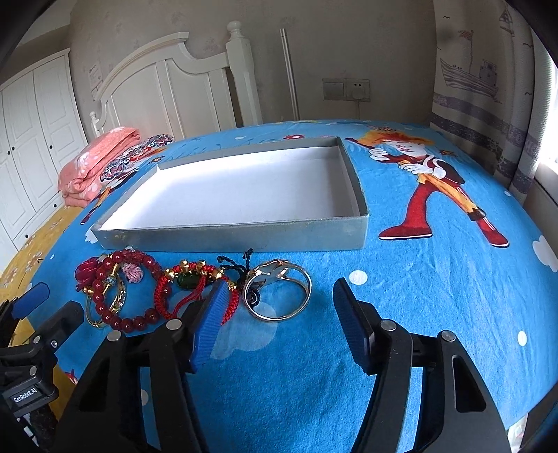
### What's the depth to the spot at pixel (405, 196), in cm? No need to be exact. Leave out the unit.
20

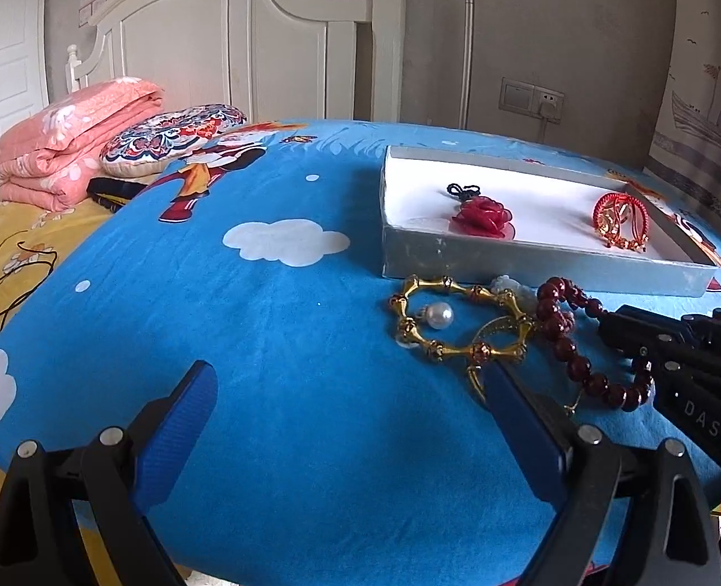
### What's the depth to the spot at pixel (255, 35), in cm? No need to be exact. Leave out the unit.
75

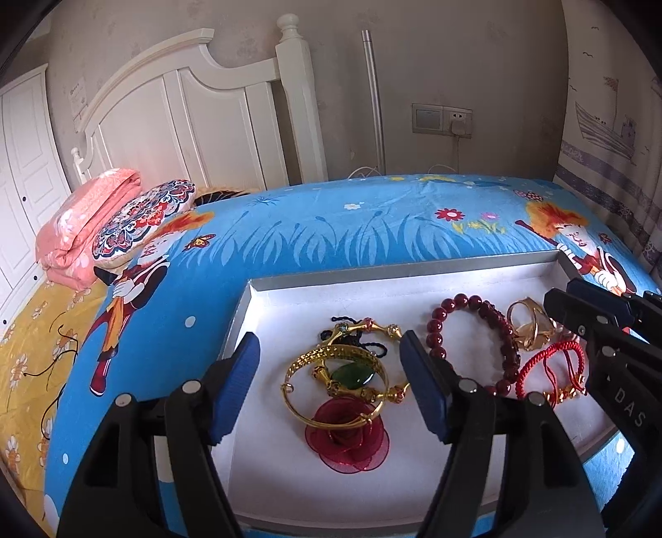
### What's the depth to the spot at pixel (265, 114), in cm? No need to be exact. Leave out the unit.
62

